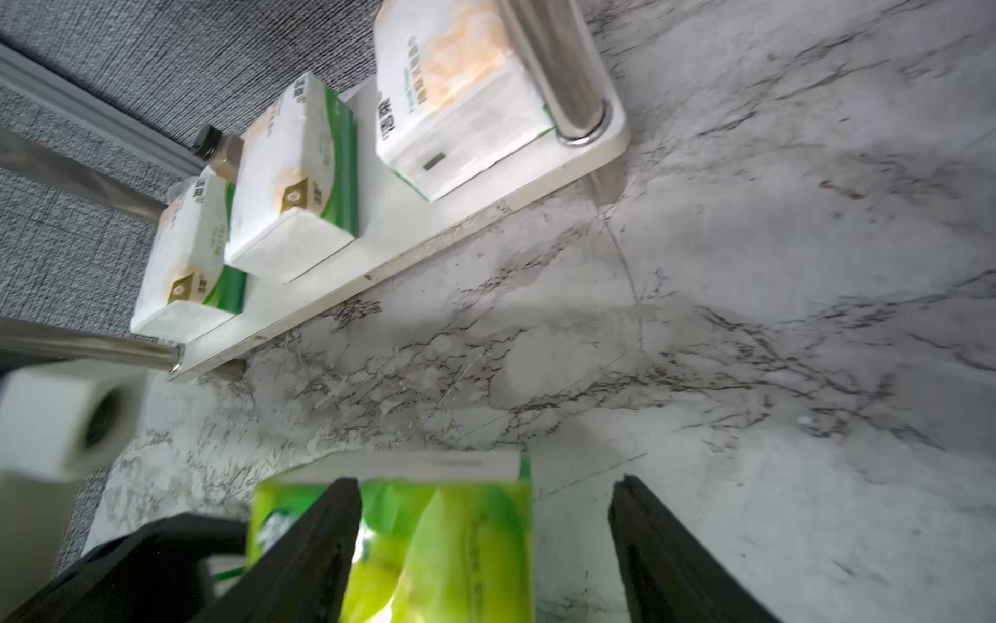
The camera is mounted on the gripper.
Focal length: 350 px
Prompt: the outer white pack at (295,221), width
Give it in cm.
Response: 9.3

